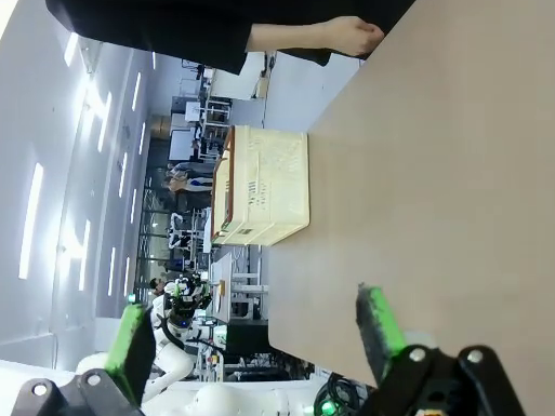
Out of the point at (326, 94) and the Shopping basket seen at (265, 188), which one is the farther away?
the point at (326, 94)
For the log: distance between the point at (326, 94) and the Shopping basket seen at (265, 188)? Answer in metres.
~2.3 m
I need to know which of the point at (76, 89) and the point at (461, 264) is farther from the camera.
the point at (76, 89)
Tell me how far into the scene the point at (58, 195) sits, measured from the camera. Answer in metres.
~3.7 m
Which is at a greater distance from the camera, the point at (22, 104) or the point at (156, 103)?
the point at (156, 103)
distance from camera to the point at (26, 0)? Answer in metres.
~2.4 m
Please determine how far apart the point at (58, 195) and the point at (22, 104) are. Answer in metres.
~1.2 m
